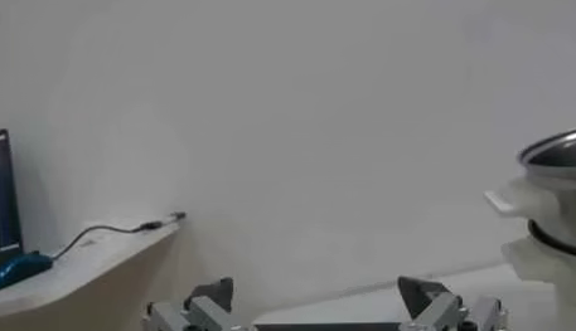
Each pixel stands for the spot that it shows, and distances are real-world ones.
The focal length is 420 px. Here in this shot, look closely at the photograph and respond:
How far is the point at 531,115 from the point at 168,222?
2.067ft

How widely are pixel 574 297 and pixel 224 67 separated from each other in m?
0.596

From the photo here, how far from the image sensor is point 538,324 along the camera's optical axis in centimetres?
49.0

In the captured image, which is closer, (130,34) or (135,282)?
(130,34)

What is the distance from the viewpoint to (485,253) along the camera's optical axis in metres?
0.688

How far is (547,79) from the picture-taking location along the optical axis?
638mm

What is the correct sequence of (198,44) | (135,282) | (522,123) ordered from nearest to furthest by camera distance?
(522,123)
(198,44)
(135,282)

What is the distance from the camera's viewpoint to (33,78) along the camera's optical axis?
0.803 metres

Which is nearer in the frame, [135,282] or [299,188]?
[299,188]

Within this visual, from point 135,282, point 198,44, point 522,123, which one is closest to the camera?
point 522,123

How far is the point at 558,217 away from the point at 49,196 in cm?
85.9

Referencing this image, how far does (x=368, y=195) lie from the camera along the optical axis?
71.0cm

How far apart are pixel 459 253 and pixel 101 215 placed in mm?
673

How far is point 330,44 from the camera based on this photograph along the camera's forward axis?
69.1cm

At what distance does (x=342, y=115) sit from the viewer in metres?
0.701

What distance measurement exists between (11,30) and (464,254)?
3.032 ft

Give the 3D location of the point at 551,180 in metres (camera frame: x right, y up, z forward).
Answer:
(0.216, -0.012, 0.333)

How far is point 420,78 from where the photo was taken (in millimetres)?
671

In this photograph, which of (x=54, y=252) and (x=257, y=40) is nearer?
(x=257, y=40)

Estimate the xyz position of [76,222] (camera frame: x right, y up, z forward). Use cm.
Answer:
(-42.3, -11.4, 82.6)

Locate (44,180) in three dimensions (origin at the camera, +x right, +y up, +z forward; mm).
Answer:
(-485, -31, 828)

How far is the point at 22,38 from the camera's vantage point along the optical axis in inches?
31.37

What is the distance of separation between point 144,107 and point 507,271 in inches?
26.95
